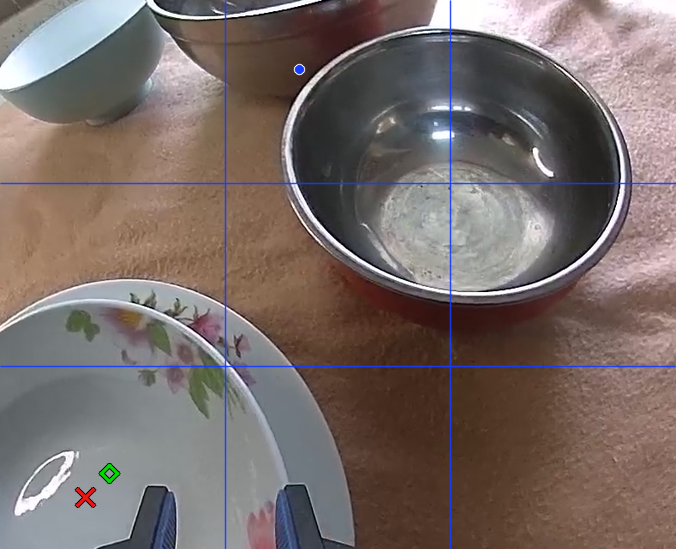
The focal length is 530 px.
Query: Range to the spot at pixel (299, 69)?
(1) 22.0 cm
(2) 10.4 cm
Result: 1
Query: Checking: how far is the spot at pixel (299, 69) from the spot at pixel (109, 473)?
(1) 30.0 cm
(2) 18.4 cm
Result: 2
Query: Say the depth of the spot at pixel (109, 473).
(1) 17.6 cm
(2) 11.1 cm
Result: 1
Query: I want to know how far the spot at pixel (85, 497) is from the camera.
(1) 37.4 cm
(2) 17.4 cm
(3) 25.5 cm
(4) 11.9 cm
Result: 2
